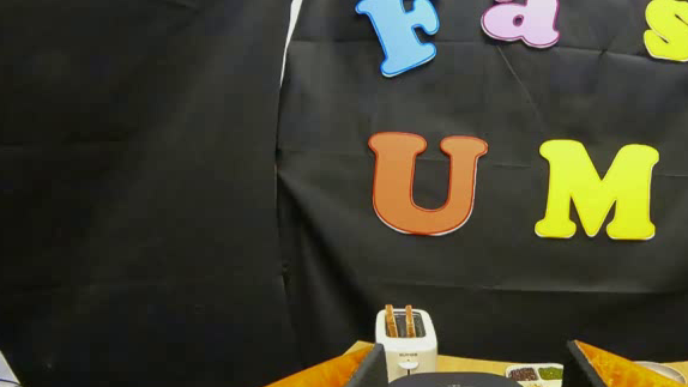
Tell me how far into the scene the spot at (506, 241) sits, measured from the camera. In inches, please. It's about 35.1 inches away.
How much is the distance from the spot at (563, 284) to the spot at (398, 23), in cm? Close to 94.6 centimeters.
